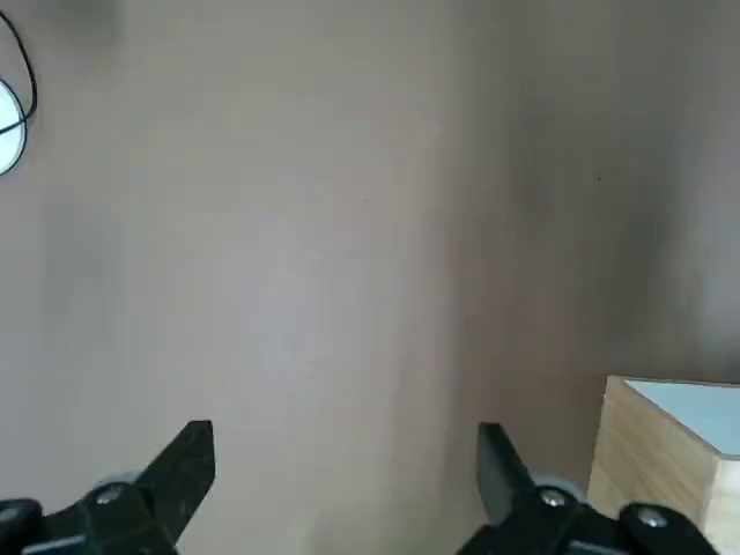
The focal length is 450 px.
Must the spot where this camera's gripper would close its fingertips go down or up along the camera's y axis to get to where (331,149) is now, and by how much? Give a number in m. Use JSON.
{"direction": "up", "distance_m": 0.224}

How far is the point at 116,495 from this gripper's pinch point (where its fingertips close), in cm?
7.6

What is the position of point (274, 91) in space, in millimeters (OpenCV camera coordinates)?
(-124, -245, 569)

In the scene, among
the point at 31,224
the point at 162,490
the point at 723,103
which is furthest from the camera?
the point at 31,224

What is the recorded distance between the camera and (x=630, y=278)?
0.595m

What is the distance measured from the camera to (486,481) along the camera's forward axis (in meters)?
0.132

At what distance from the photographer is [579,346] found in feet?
2.009

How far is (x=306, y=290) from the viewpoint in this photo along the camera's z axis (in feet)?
2.000

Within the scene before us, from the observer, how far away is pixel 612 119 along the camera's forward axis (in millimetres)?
563

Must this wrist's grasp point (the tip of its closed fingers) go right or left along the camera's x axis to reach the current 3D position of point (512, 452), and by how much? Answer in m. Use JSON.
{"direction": "right", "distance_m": 0.046}

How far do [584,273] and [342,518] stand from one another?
0.494m

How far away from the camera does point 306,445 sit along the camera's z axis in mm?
647

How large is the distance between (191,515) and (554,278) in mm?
563

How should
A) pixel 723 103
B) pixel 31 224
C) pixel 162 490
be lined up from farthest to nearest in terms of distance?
pixel 31 224
pixel 723 103
pixel 162 490

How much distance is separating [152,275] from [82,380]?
0.192 metres

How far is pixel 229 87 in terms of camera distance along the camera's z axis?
0.569 meters

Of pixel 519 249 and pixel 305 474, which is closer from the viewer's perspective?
pixel 519 249

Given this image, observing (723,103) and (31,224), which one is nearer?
(723,103)

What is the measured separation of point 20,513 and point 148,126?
0.592 metres

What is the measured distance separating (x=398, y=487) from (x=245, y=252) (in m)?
0.402

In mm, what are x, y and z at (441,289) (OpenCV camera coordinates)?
(93, 8, 605)

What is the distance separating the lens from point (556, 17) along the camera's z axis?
1.789ft

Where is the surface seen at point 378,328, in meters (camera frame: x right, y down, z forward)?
(0.009, 0.062, 0.616)

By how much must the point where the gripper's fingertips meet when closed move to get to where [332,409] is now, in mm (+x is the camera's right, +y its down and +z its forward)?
(-48, 128, 481)

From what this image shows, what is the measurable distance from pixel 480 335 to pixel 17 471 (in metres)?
0.711

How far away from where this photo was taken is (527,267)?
1.958 ft
